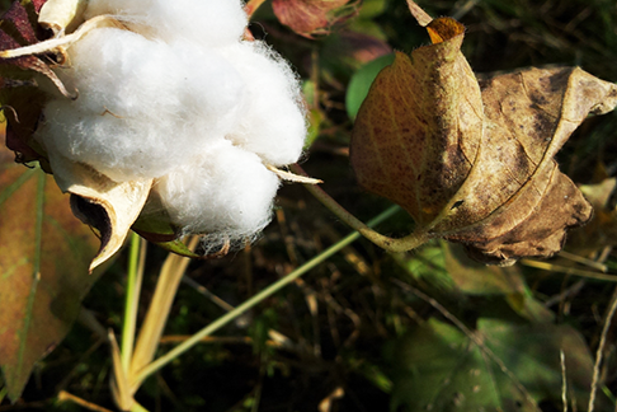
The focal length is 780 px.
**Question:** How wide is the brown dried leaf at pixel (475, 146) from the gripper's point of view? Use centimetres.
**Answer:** 4.9 cm

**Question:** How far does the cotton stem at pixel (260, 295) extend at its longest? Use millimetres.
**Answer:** 87 mm

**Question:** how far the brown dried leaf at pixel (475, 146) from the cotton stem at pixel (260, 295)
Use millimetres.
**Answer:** 87 mm

